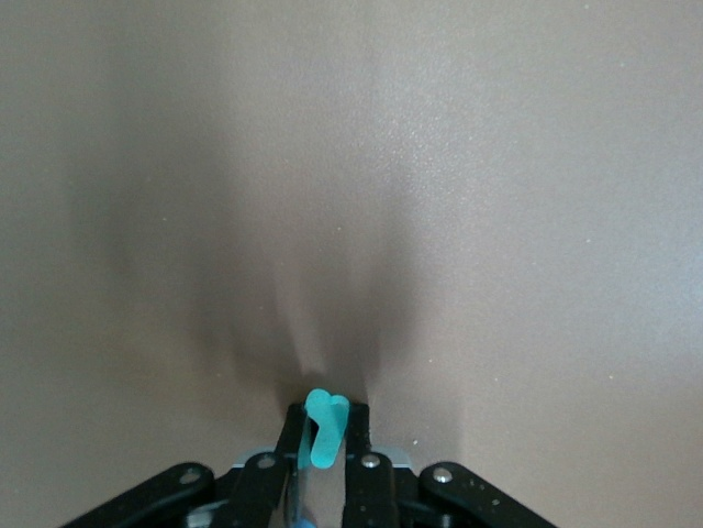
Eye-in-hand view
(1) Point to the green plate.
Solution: green plate not visible
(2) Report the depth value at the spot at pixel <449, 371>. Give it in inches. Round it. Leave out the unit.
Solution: 6
